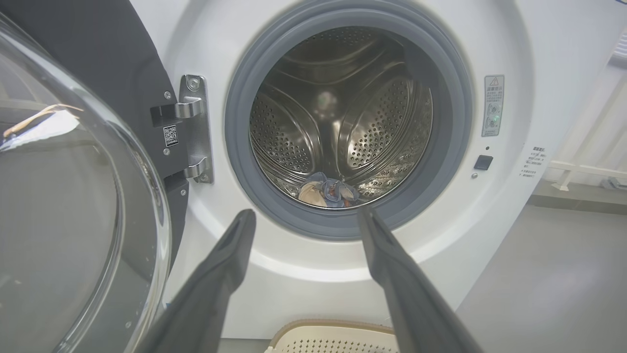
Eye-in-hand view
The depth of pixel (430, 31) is 25.9 cm.
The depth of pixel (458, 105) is 30.0 cm.
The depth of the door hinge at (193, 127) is 29.1 cm.
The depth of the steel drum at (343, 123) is 64.6 cm.
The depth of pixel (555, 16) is 24.0 cm.
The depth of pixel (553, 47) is 25.5 cm.
